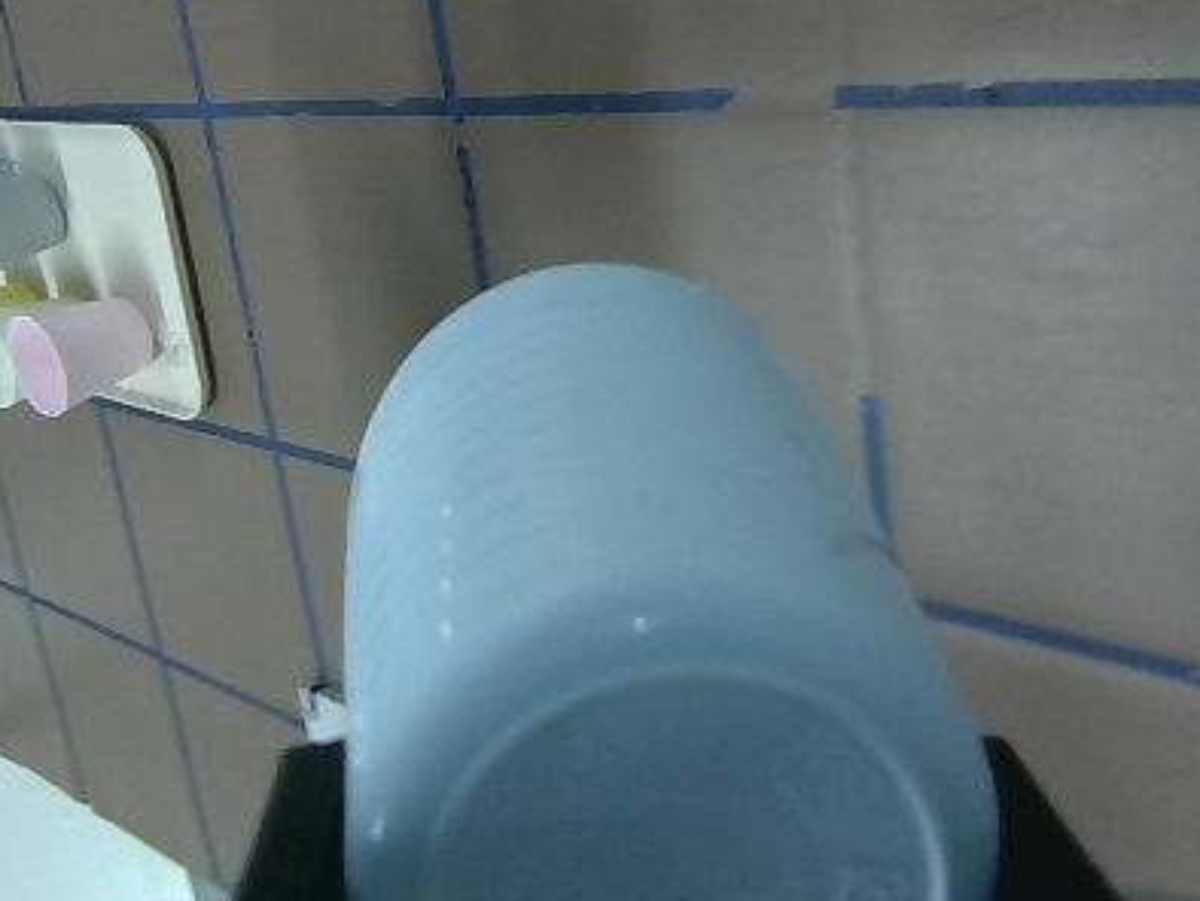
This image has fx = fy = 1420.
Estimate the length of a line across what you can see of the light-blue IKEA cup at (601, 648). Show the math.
True span ≈ 5.5 cm
Endpoints: (348, 648), (936, 648)
Apparent span = 936 − 348 = 588 px
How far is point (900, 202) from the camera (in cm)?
59.7
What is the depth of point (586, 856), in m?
0.118
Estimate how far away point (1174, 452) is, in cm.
54.8
